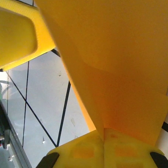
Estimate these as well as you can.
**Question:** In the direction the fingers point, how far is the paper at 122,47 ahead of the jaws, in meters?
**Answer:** 0.016m

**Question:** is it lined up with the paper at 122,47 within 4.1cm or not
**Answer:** no

